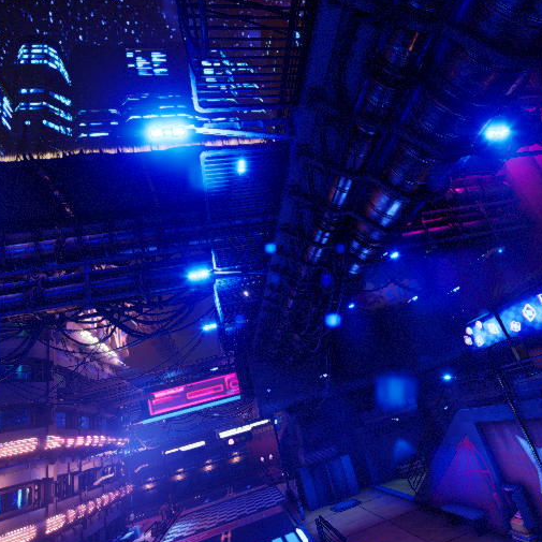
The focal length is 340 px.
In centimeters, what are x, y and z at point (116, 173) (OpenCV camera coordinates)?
(-740, -470, 1741)

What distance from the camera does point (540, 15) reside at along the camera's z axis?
15.7 ft

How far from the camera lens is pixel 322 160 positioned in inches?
366

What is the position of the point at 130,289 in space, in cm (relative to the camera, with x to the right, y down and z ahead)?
(-726, 99, 1859)

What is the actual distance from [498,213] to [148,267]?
80.4ft

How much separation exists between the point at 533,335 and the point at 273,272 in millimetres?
21556

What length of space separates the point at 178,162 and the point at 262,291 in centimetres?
762

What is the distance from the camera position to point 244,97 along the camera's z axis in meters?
7.38

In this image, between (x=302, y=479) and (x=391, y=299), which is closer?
(x=302, y=479)

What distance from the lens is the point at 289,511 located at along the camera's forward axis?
26117 millimetres

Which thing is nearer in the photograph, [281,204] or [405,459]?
[281,204]

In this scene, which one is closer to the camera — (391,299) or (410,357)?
(410,357)

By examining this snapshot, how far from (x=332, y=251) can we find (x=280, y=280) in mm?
3734

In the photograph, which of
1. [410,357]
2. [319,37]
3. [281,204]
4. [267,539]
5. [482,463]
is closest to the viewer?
[319,37]

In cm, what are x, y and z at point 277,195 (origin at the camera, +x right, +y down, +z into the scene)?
(24, -229, 1062)

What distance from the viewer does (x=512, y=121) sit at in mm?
16191

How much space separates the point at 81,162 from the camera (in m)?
15.7

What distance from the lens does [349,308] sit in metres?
33.8

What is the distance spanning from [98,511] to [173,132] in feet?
112

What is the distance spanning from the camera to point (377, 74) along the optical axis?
21.0 ft

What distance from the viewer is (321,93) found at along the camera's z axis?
7230mm

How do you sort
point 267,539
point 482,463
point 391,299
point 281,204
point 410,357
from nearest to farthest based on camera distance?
1. point 281,204
2. point 482,463
3. point 267,539
4. point 410,357
5. point 391,299

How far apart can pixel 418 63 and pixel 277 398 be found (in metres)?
25.4
